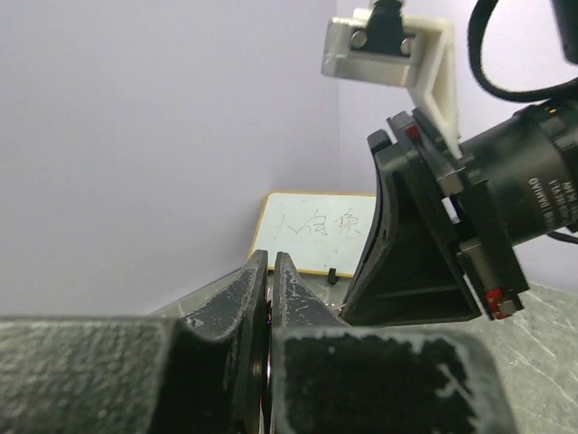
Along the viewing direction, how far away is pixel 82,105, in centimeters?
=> 54.4 cm
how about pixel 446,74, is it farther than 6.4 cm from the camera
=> Yes
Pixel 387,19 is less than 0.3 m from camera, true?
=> Yes
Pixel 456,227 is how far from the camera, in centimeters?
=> 15.7 cm
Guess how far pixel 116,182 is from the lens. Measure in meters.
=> 0.607 m
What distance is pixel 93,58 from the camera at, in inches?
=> 21.3 in
